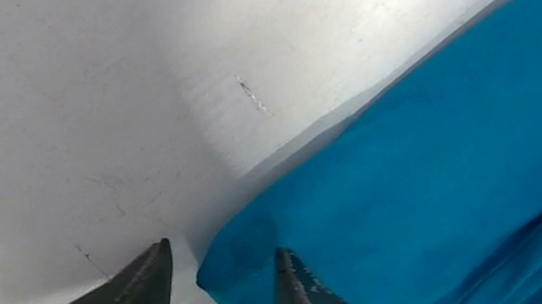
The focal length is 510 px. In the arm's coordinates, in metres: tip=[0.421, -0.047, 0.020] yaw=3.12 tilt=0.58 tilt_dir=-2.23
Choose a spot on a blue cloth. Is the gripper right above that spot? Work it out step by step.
Blue cloth: at (491, 192)
Spot straight below the gripper: (213, 243)
Offset right in the image ≈ 0.105 m
Offset up in the image ≈ 0.003 m
Image right, in the arm's axes = (cos(yaw), sin(yaw)) = (cos(3.12), sin(3.12)) = (-1.000, 0.022)
Image up, in the arm's axes = (-sin(yaw), cos(yaw)) = (-0.022, -1.000)
Move = offset right × image right + offset up × image up = 0.105 × (-1.000, 0.022) + 0.003 × (-0.022, -1.000) = (-0.105, -0.001) m
Target = tip + move = (0.421, -0.047) + (-0.105, -0.001) = (0.316, -0.048) m
Length of the move = √((-0.105)² + (-0.001)²) = 0.105 m
Lined up (within 0.02 m)? 0.105 ≥ 0.02, so no
